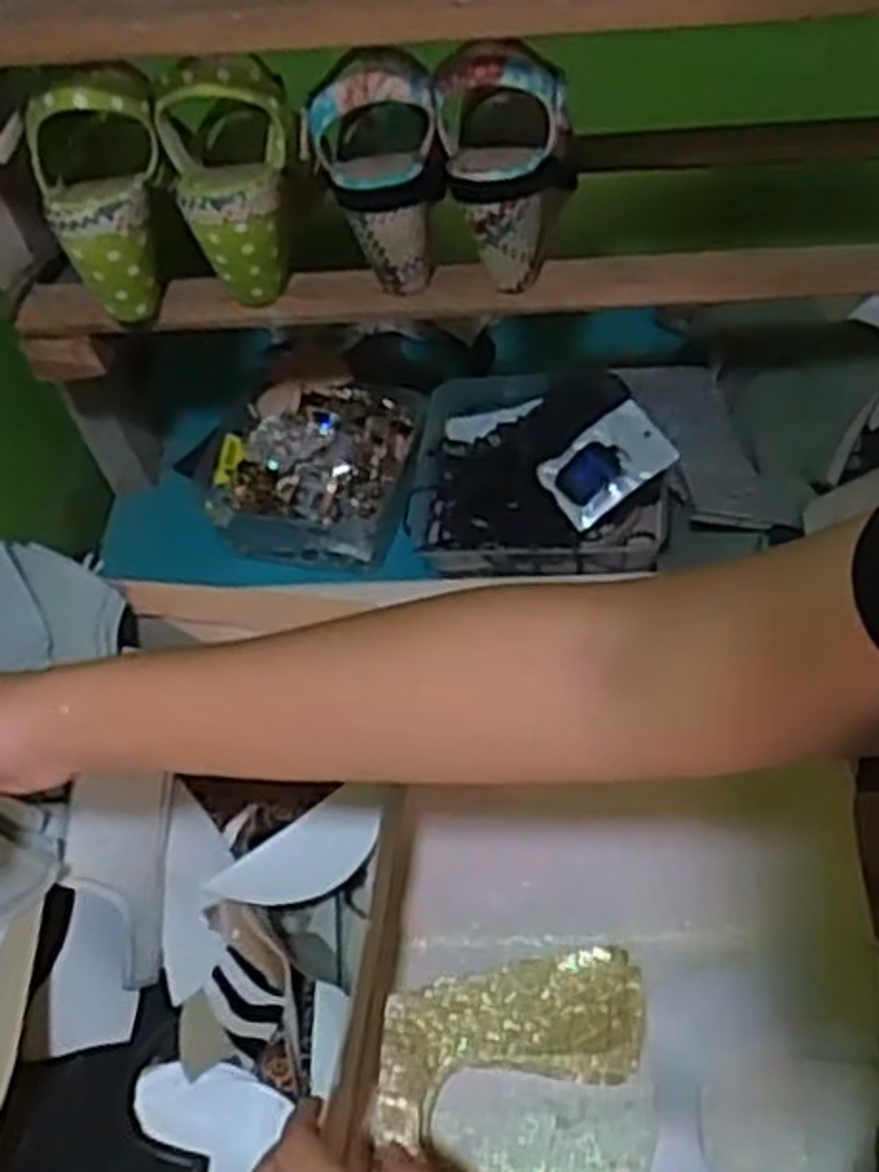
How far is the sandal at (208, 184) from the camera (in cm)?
71.0
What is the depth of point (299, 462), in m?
0.91
